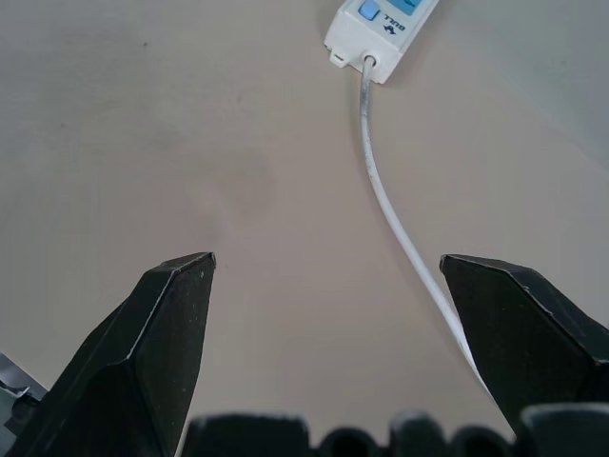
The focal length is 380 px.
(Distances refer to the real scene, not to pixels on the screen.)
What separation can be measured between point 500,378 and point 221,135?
0.229m

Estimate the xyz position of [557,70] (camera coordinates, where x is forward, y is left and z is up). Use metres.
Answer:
(0.326, -0.226, 0.138)

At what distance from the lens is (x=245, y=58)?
0.284m

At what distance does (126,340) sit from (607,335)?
0.259 ft

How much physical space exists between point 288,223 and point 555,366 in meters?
0.201

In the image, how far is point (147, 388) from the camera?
63 mm

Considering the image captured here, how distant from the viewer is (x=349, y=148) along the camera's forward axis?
283 millimetres

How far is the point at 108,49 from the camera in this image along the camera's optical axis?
0.846 feet

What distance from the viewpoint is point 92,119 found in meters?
0.235

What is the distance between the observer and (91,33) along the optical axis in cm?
25.7

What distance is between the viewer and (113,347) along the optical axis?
60 mm

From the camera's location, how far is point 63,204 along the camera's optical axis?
210 mm

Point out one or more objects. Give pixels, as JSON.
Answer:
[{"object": "cord", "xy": [400, 228]}]

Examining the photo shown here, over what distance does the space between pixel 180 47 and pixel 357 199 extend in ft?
0.566

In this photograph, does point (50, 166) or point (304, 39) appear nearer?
point (50, 166)

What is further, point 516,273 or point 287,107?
point 287,107

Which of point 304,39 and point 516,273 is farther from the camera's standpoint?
point 304,39

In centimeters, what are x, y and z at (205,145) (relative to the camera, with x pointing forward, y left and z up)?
(25.6, 6.5, 5.7)
